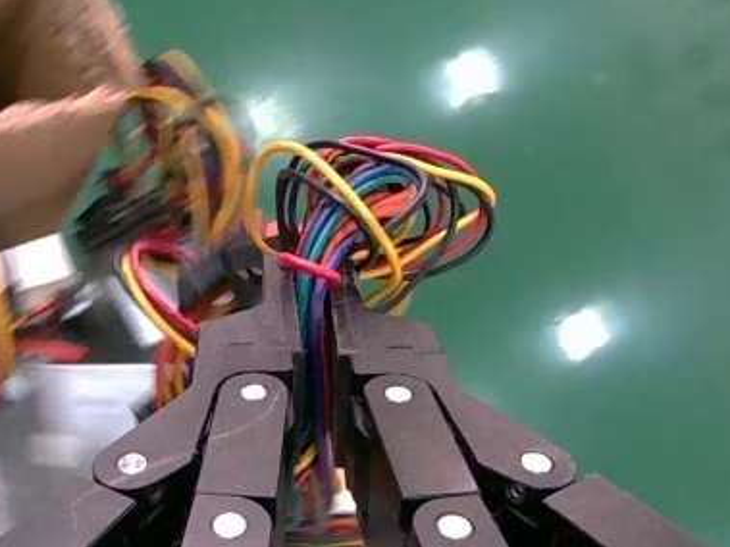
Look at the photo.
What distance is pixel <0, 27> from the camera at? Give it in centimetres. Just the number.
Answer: 45.3
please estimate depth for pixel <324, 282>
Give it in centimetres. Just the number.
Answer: 14.7
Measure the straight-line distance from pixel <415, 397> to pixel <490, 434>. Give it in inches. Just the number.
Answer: 0.5
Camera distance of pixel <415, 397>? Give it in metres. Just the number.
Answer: 0.116
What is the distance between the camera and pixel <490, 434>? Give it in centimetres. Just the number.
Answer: 10.9
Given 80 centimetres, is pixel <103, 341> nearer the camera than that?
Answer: yes
